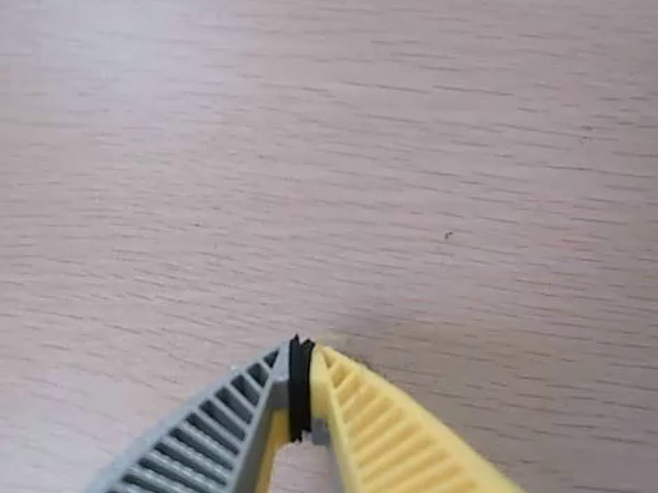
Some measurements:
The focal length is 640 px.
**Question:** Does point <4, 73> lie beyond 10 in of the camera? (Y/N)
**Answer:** N.

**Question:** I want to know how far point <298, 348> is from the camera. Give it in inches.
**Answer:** 4.9 in.

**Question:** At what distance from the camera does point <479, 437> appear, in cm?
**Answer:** 14.0 cm.

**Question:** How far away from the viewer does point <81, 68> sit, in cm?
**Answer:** 15.3 cm.

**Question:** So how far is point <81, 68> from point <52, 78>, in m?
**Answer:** 0.007 m.

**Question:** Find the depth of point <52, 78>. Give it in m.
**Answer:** 0.153 m.

